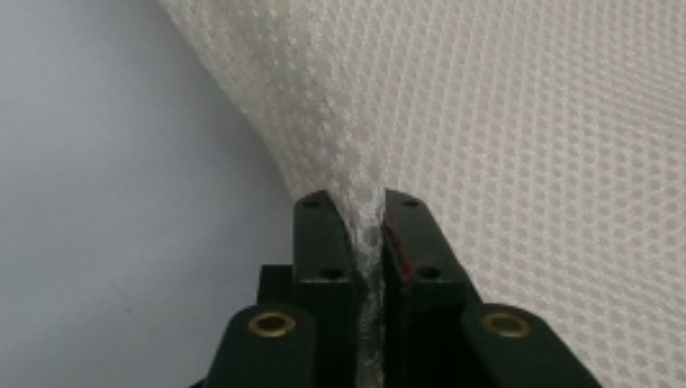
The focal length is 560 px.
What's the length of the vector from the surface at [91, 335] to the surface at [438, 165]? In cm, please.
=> approx. 9.6cm
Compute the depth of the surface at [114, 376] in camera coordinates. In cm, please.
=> approx. 10.7cm
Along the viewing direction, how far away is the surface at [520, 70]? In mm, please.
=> approx. 175mm
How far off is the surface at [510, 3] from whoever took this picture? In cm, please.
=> approx. 18.3cm
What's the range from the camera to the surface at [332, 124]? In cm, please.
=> approx. 10.0cm
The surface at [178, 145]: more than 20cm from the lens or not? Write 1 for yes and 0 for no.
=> 0
